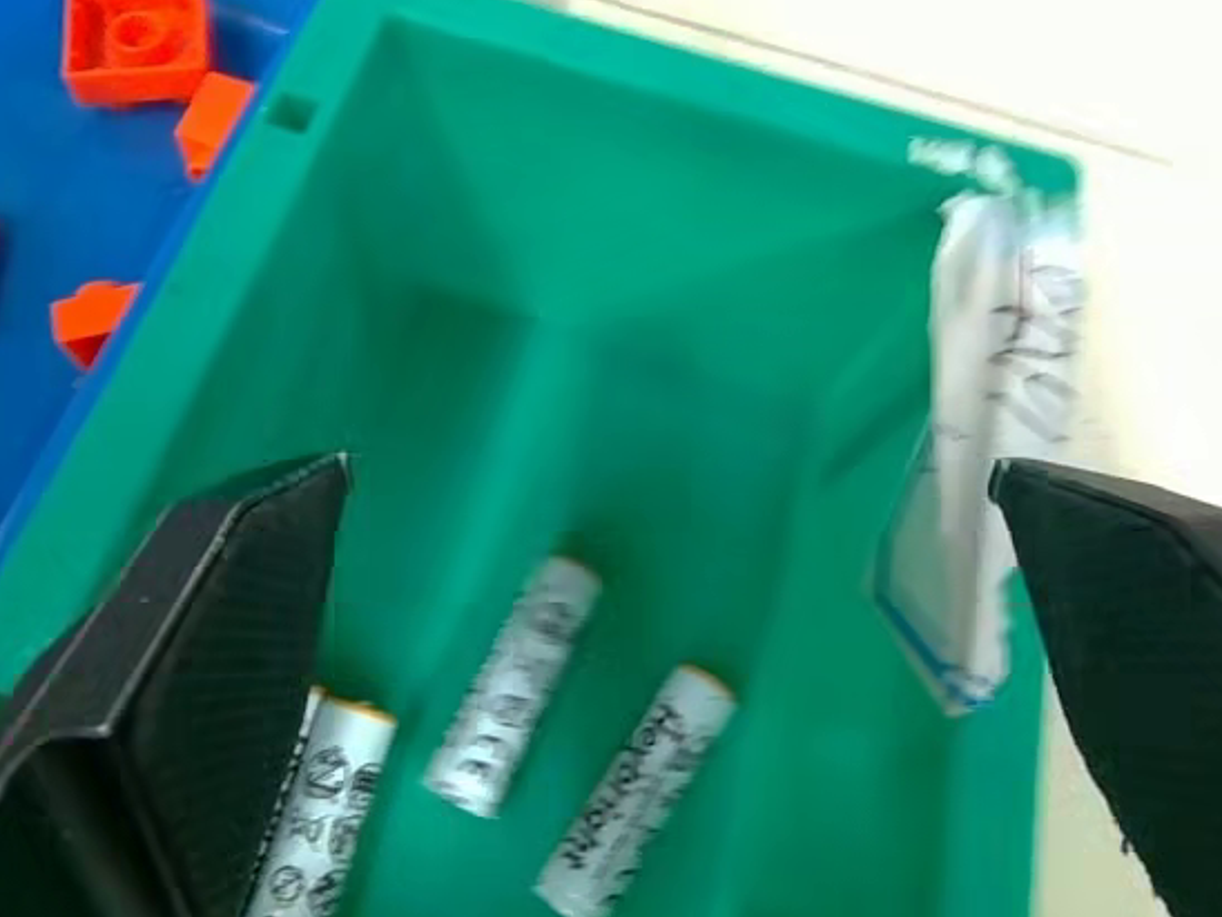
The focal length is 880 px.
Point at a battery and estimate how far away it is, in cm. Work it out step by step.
Position in the image: (589, 871)
Endpoints: (562, 914), (715, 676)
Size in the image = sqrt((715 - 562)^2 + (914 - 676)^2) = 283 px
True size: about 5.2 cm
Distance from the camera = focal length * true size / size in the image = 880 * 5.2 / 283 = 16.2 cm
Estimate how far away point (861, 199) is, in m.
0.140
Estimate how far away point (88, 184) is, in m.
0.202
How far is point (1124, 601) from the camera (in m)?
0.076
